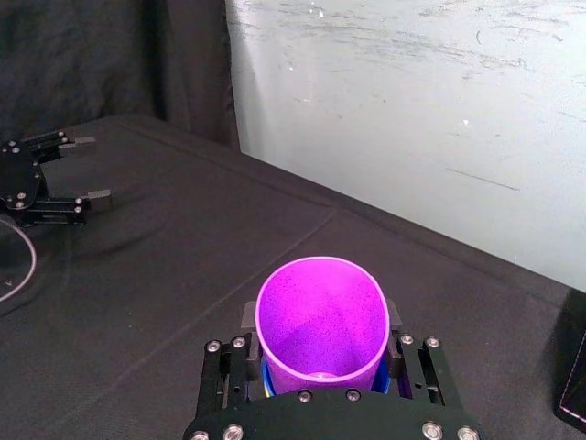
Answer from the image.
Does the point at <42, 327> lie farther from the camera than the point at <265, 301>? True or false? true
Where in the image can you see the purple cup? <320, 313>
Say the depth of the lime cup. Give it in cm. lime cup not found
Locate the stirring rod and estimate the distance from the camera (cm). not in this picture
